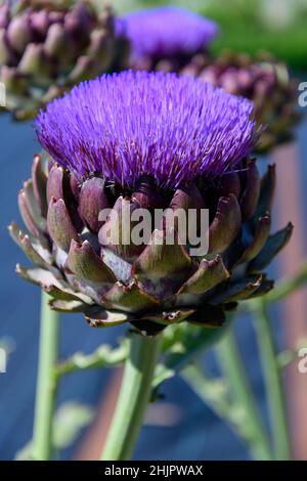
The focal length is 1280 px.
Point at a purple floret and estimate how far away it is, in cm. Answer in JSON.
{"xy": [146, 129], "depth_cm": 54.8}
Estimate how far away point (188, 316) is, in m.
0.566
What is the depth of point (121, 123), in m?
0.551
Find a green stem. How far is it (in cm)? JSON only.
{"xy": [46, 383], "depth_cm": 67.0}
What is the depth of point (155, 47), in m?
0.900
